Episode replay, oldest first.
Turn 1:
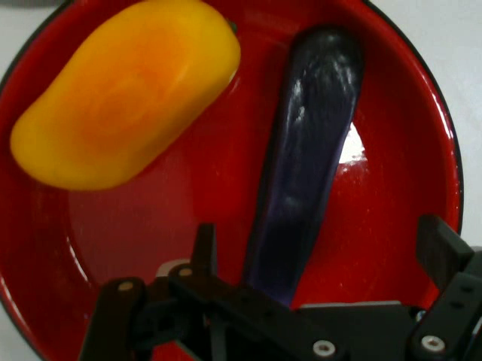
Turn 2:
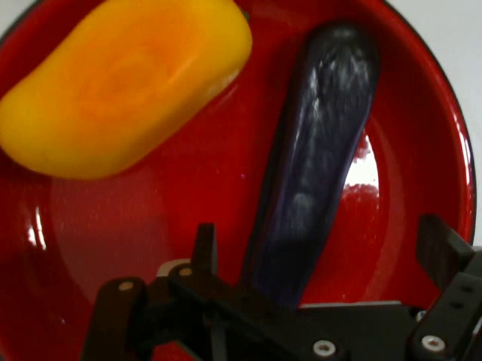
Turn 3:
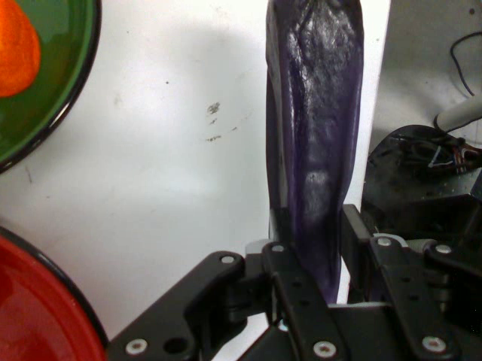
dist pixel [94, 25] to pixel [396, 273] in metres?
Roughly 0.215 m in a straight line.
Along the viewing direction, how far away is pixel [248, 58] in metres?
0.296 m.
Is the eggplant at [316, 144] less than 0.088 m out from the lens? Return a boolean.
False
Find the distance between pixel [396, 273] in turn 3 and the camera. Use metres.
Pixel [396, 273] in turn 3 sits about 0.124 m away.
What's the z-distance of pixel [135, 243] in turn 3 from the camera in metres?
0.275 m from the camera.
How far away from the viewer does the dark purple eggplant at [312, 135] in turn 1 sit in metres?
The depth is 0.217 m.
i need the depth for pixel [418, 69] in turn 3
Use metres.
Somewhere near 0.937 m.
